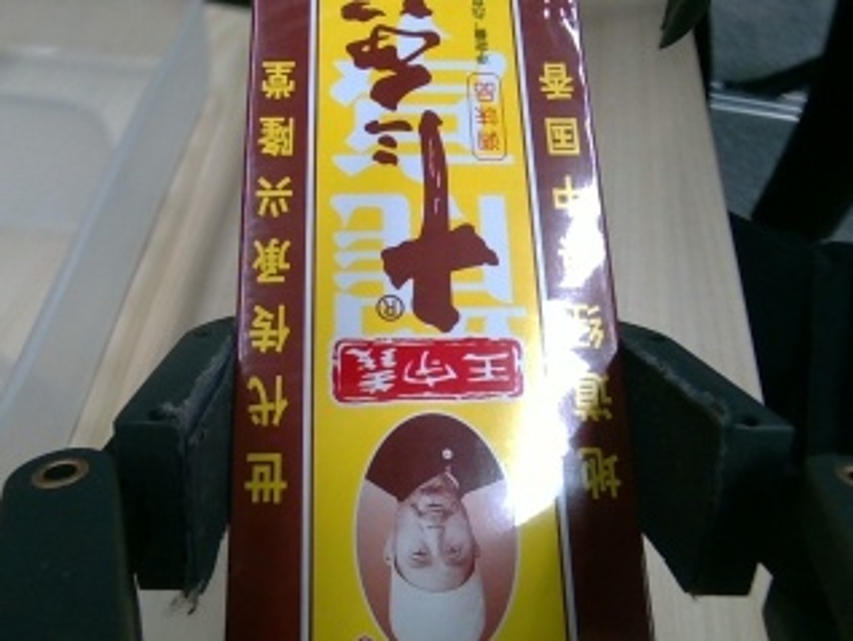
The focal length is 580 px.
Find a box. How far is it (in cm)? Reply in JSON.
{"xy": [435, 513], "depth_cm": 7.9}
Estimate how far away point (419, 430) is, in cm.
8.2
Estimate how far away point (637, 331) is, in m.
0.09
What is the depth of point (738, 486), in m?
0.07
